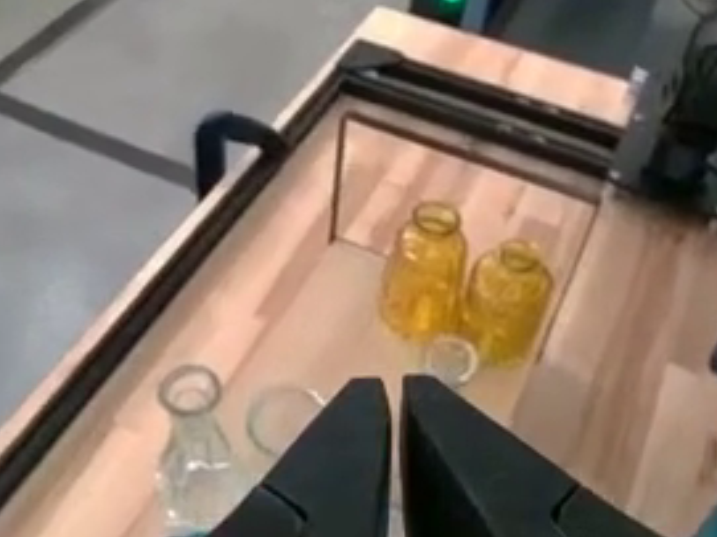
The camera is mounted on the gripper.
Input: Across, is the yellow vase located at (x=427, y=260) bigger than 0.093 m?
Output: No
Input: what depth is the yellow vase located at (x=427, y=260) at
Round it.
Output: About 0.62 m
